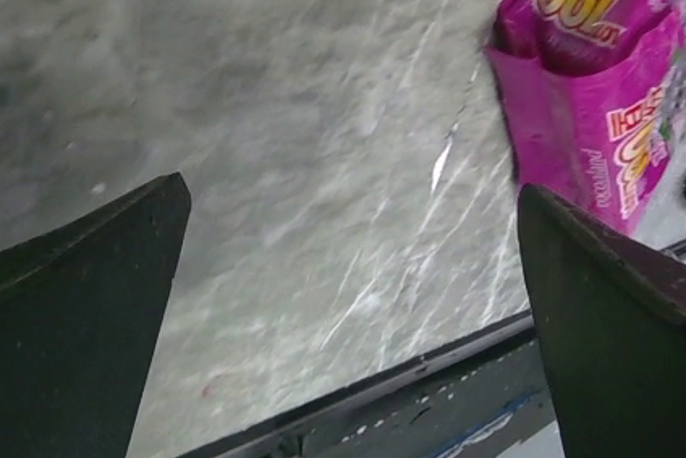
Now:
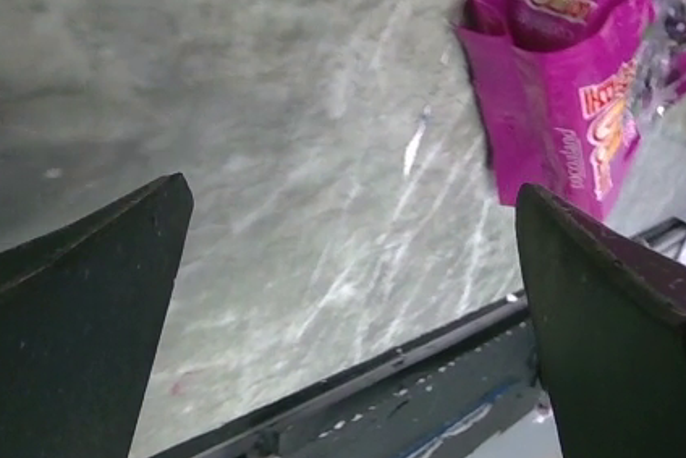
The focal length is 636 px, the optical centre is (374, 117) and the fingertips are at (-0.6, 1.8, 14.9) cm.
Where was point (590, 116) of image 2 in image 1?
[617, 139]
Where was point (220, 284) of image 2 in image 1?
[251, 292]
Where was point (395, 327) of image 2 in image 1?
[418, 336]
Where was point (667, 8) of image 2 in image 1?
out of view
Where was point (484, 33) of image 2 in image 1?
[513, 54]
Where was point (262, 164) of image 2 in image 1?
[294, 179]
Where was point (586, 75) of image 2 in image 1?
[614, 99]
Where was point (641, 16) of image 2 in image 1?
[671, 42]
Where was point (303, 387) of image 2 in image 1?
[327, 392]
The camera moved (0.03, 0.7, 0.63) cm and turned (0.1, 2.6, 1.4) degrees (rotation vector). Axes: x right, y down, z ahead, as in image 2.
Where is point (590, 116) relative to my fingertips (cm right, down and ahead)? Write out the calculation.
In image 1: (617, 139)
Lens distortion: small
Without the rotation = (617, 139) rotated by (-0.1, -2.6, -1.4) degrees = (585, 134)
Shift in y = 134 - 116 = 18 px
Pixels from centre = 134 - 117 = 17 px
Depth = (focal length · move down - pixels from centre · move ahead) / shift = (636 · 0.7 - 17 · 0.63) / 18 = (445.2 - 10.71) / 18 = 434.49 / 18 = 24.1 cm
Right of the camera = (x - centre x) · depth / focal length = (590 - 374) · 24.1 / 636 = 8.2 cm
Down from the camera = (y - centre y) · depth / focal length = (116 - 117) · 24.1 / 636 = 0.0 cm
Offset = (right, down, depth) - fingertips = (8.2, 0.0, 24.1) - (-0.6, 1.8, 14.9) = (8.8, -1.8, 9.2) cm
If I closed now, would that point be between the fingertips? no
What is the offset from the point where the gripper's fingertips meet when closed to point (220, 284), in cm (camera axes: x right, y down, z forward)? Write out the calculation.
In image 1: (251, 292)
Lens distortion: small, but the shift is too small to rely on once the turn is undone
Depth by eye ≈ 21.6 cm
Right of the camera = (x - centre x) · depth / focal length = (220 - 374) · 21.6 / 636 = -5.2 cm
Down from the camera = (y - centre y) · depth / focal length = (284 - 117) · 21.6 / 636 = 5.7 cm
Offset = (right, down, depth) - fingertips = (-5.2, 5.7, 21.6) - (-0.6, 1.8, 14.9) = (-4.6, 3.9, 6.7) cm
If I closed now, would that point be between the fingertips? no
